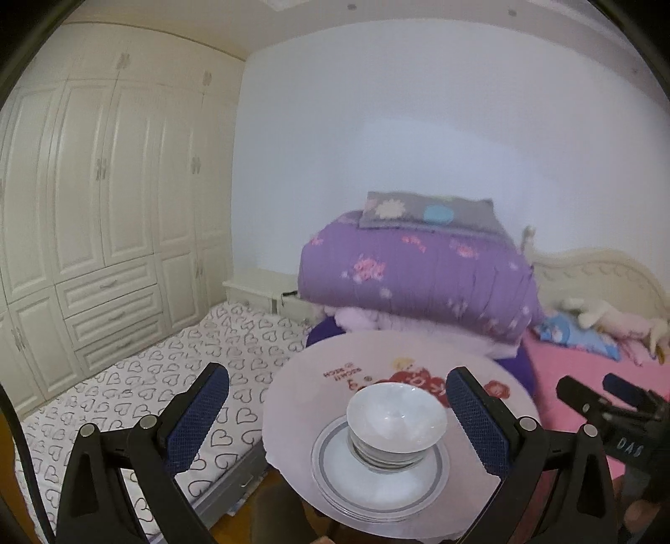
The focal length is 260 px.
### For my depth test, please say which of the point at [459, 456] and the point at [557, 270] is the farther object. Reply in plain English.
The point at [557, 270] is more distant.

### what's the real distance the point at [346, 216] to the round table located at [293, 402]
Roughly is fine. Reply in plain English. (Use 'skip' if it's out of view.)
Looks like 42 inches.

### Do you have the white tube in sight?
Nope

